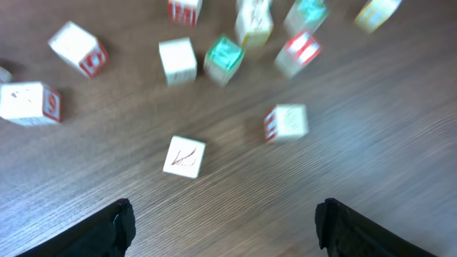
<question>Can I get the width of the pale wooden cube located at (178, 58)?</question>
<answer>about 3.1 cm</answer>
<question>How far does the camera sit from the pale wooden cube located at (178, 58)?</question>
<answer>about 22.4 cm</answer>
